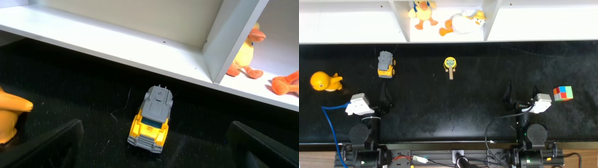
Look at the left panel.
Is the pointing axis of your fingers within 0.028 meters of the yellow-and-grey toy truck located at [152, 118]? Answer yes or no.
no
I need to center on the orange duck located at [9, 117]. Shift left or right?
left
